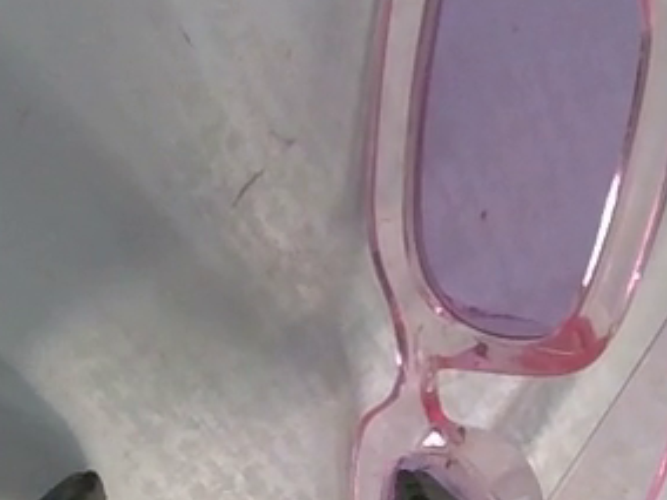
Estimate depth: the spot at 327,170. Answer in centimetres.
14.1 centimetres.
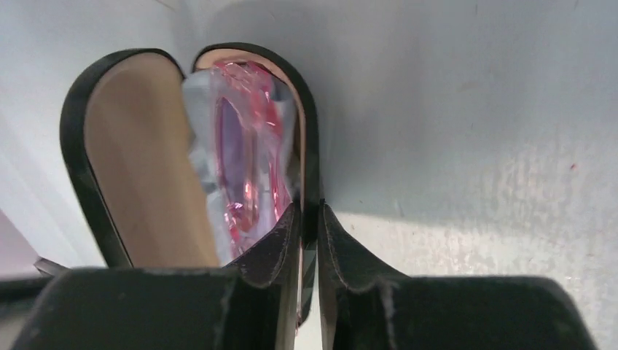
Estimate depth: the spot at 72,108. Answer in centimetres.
11.1 centimetres.
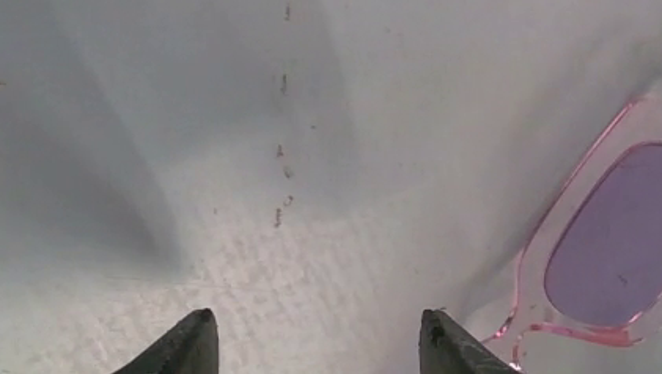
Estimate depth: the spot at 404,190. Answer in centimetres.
16.9 centimetres.
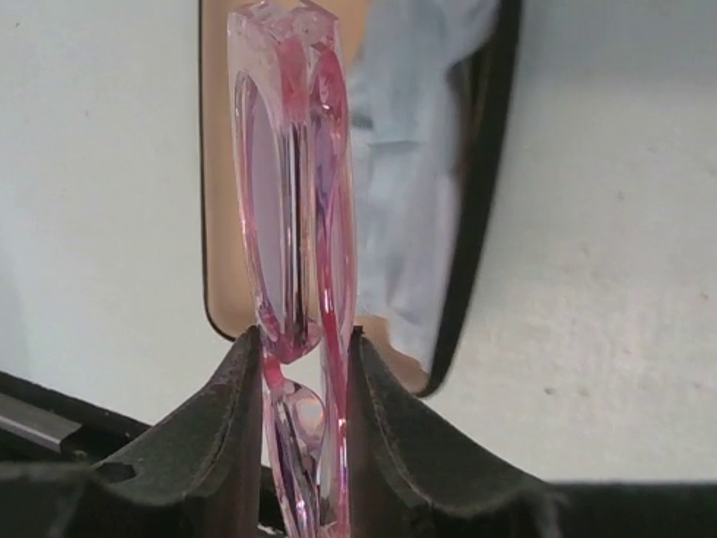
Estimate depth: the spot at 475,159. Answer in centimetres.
20.3 centimetres.
